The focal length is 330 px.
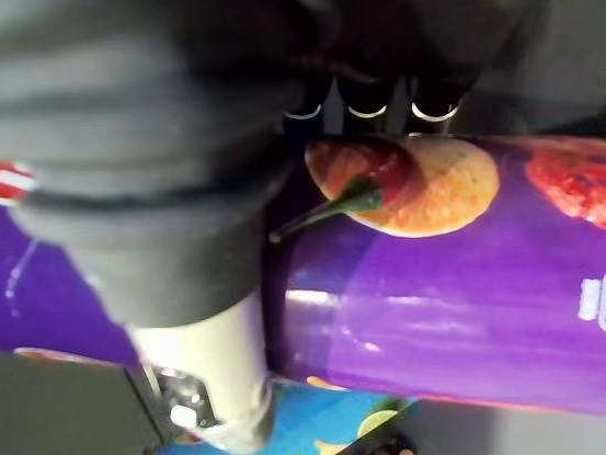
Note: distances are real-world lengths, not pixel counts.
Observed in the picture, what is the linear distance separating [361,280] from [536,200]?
0.046m

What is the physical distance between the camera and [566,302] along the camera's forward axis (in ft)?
0.232

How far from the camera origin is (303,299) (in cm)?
8.1

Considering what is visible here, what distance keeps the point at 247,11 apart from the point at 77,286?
80 mm

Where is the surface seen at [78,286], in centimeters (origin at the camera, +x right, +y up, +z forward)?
(-5.9, -1.6, 8.7)

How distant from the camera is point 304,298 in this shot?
0.081 m

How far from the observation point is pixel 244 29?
0.154 feet

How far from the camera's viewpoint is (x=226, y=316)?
0.220 ft

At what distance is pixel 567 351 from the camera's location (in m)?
0.071

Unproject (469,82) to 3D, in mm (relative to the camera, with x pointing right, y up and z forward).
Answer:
(48, 41, 96)

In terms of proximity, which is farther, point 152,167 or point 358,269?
point 358,269

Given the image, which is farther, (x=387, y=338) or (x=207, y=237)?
(x=387, y=338)

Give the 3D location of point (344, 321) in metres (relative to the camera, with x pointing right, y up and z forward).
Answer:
(0.010, -0.023, 0.080)

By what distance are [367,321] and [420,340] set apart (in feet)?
0.042

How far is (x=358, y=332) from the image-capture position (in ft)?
0.261

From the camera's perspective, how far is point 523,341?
0.238 feet

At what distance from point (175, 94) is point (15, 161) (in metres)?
0.027

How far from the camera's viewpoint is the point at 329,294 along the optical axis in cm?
7.9

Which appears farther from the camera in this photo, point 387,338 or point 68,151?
point 387,338

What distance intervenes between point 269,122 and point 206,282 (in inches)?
1.19
